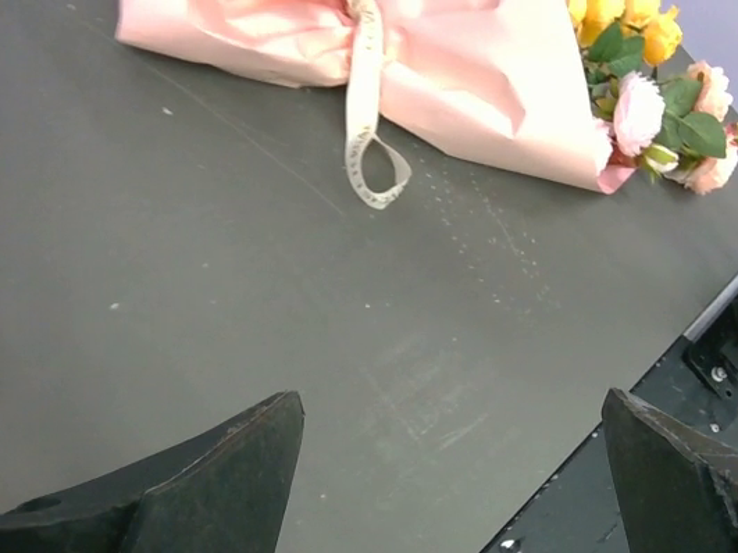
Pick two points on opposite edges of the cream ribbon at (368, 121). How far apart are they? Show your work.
True size ≈ 13.1 cm
Endpoints: (353, 39), (385, 207)
Size in pixels = √((385 − 353)² + (207 − 39)²) = 171 px
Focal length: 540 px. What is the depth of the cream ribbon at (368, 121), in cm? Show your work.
Depth = focal length × true size ÷ size in pixels = 540 × 13.1 ÷ 171 = 41.4 cm
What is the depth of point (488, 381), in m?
0.43
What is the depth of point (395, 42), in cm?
43.2
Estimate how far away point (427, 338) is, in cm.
42.5
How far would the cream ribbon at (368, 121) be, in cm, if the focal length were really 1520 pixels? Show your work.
Depth = focal length × true size ÷ size in pixels = 1520 × 13.1 ÷ 171 = 116.4 cm
